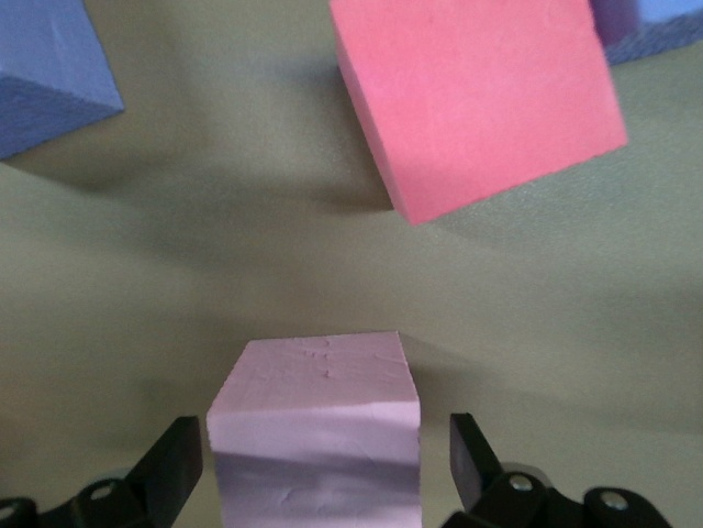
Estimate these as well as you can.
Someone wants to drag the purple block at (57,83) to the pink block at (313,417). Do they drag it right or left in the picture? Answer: right
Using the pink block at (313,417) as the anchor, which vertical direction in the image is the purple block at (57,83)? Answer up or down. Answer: up
